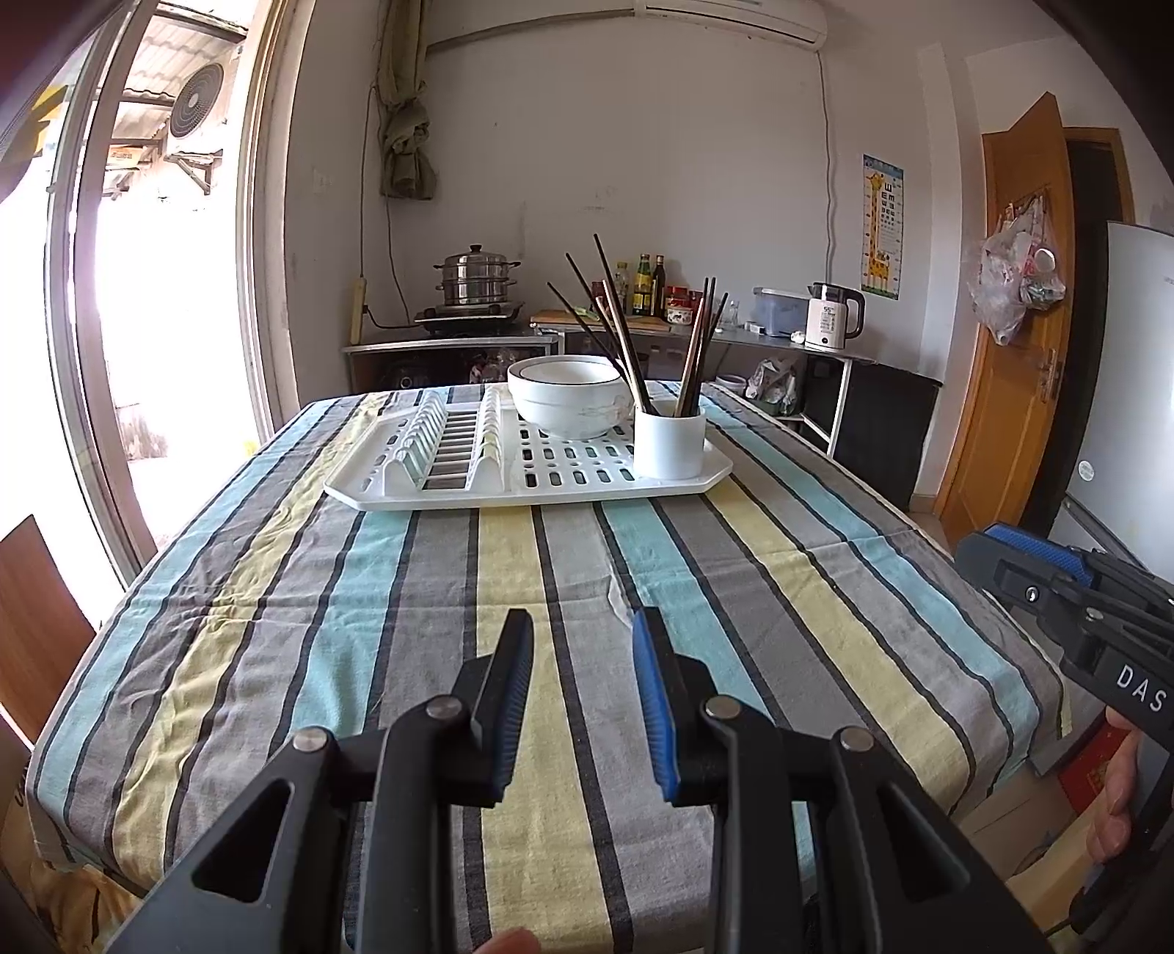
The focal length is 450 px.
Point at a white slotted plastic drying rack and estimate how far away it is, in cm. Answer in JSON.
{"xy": [434, 455], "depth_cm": 45.9}
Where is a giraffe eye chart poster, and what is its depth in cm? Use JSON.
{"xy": [882, 180], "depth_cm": 128.1}
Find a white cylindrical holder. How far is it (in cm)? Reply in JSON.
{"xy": [670, 445], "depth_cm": 39.4}
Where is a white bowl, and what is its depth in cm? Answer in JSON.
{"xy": [572, 395], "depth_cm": 44.7}
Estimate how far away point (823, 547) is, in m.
0.338
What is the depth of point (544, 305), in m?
1.684
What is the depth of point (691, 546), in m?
0.335
